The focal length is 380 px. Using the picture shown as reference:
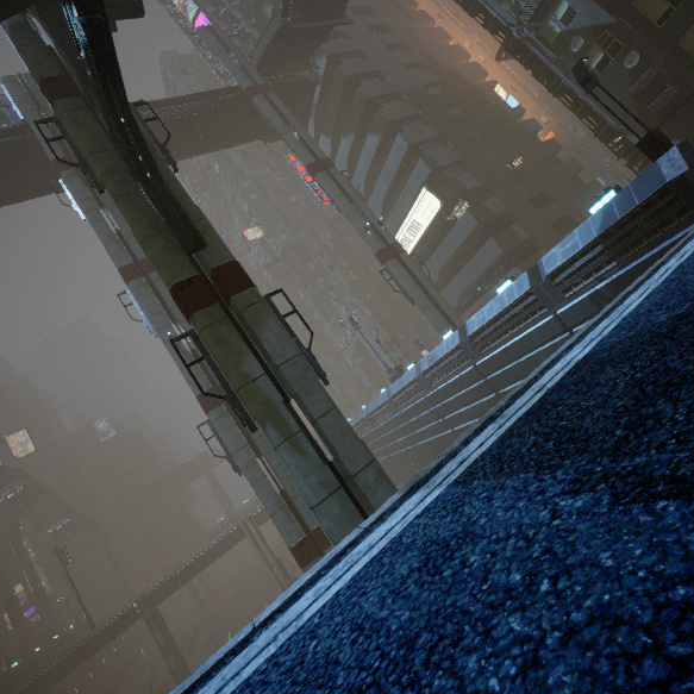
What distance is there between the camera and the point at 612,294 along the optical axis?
13.8m

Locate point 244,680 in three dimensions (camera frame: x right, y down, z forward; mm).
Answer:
(-647, 2093, 2418)

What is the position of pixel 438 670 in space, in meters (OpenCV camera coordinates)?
(0.32, 1.14, 1.36)

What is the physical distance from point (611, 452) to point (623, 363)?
1543mm

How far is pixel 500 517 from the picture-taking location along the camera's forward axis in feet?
6.92

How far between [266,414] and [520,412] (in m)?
7.41

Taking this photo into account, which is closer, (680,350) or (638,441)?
(638,441)

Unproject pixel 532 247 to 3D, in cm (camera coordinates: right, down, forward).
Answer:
(1534, -830, 3162)

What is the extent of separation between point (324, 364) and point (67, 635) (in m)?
54.3

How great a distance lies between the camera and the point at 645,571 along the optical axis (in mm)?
1163

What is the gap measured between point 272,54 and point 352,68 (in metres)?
7.97

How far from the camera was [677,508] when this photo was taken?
51.4 inches

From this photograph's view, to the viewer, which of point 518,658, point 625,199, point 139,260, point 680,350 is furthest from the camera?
point 139,260

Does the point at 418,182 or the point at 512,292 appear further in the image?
the point at 418,182

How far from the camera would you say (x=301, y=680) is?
6.38 feet

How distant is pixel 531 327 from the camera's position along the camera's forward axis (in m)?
17.3

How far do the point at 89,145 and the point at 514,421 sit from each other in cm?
1461

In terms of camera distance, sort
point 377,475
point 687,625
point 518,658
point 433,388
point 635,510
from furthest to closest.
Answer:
point 433,388 > point 377,475 > point 635,510 > point 518,658 > point 687,625

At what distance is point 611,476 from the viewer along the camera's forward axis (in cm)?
175

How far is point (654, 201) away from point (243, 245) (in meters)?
68.6

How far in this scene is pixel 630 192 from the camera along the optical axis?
12689 mm

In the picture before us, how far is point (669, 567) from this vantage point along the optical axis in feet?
3.69

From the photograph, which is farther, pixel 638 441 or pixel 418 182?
pixel 418 182
